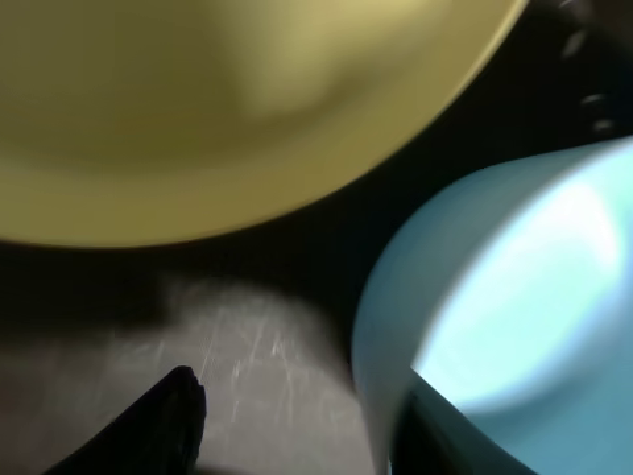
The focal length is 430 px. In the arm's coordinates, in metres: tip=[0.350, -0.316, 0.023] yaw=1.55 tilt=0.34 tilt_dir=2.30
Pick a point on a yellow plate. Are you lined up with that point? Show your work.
Yellow plate: at (82, 123)
Going straight down, the gripper lands at: (261, 341)
Gap right in the image ≈ -0.040 m
Gap up in the image ≈ 0.057 m
Image right, in the arm's axes = (cos(yaw), sin(yaw)) = (cos(1.55), sin(1.55)) = (0.021, 1.000)
Image up, in the arm's axes = (-sin(yaw), cos(yaw)) = (-1.000, 0.021)
Move = gap right * image right + gap up * image up = -0.040 * (0.021, 1.000) + 0.057 * (-1.000, 0.021) = (-0.058, -0.039) m
Target = tip + move = (0.350, -0.316) + (-0.058, -0.039) = (0.292, -0.355) m
Distance to move = sqrt((-0.058)^2 + (-0.039)^2) = 0.070 m
Lined up (within 0.02 m)? 0.070 >= 0.02, so no
